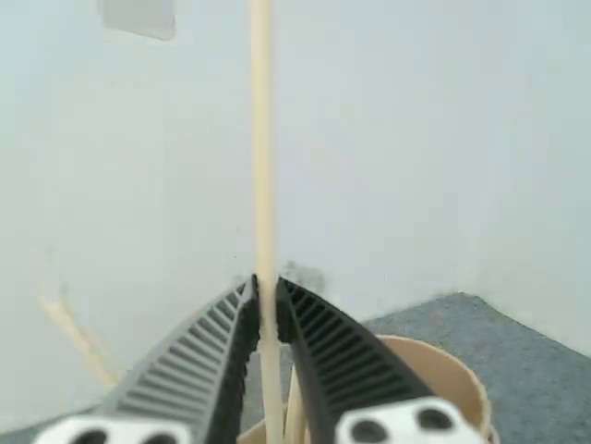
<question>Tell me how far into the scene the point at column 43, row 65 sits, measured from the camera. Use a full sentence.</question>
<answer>The camera is separated from the point at column 43, row 65 by 27.9 cm.</answer>
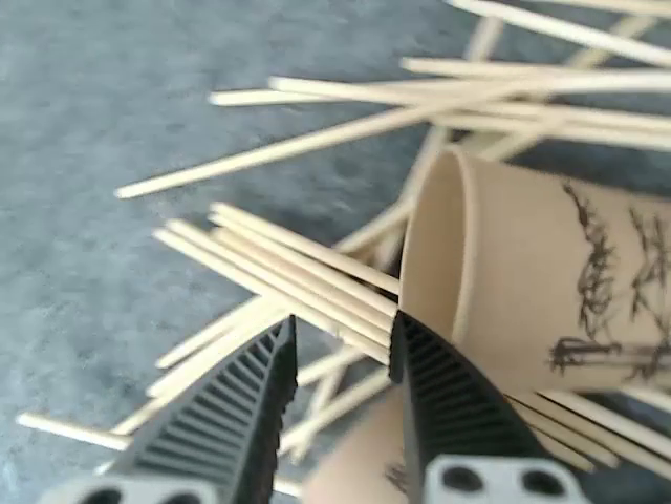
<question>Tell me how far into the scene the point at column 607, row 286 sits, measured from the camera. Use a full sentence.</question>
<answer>The camera is separated from the point at column 607, row 286 by 12.3 cm.</answer>
